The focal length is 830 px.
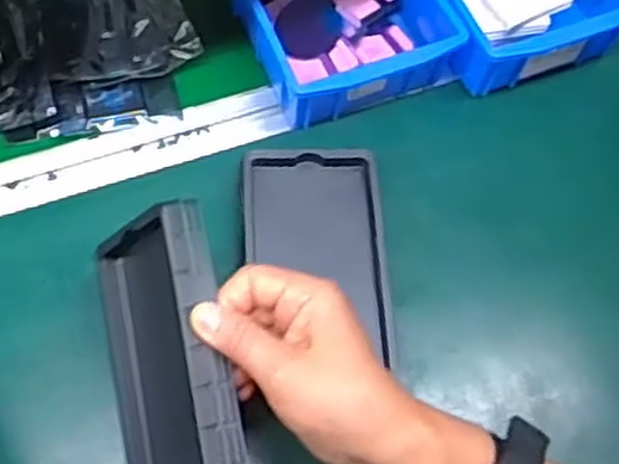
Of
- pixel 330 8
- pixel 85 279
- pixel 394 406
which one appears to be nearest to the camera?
pixel 394 406

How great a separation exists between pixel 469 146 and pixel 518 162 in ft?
0.118

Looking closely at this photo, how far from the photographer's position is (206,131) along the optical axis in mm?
611

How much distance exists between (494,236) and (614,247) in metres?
0.082

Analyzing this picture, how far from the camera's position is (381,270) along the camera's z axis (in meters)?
0.552

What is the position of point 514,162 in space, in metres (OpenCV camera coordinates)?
(0.145, -0.051, 0.616)

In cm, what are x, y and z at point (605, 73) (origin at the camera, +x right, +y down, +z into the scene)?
(22.6, -12.4, 66.5)

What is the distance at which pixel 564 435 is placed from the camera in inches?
21.89

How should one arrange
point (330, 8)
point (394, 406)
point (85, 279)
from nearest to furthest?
point (394, 406)
point (85, 279)
point (330, 8)

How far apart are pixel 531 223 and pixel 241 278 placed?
0.247 m

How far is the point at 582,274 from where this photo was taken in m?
0.590

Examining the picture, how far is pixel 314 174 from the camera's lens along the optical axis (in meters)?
0.575

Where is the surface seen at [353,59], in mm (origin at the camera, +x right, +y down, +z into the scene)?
(31, -129, 618)

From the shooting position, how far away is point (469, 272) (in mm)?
574

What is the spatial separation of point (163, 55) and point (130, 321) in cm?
21.7

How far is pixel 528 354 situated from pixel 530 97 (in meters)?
0.200

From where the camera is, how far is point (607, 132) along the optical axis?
64.5cm

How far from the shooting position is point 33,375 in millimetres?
522

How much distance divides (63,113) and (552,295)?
36.9 cm

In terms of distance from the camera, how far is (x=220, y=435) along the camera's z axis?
0.414 metres

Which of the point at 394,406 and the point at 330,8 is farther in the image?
the point at 330,8
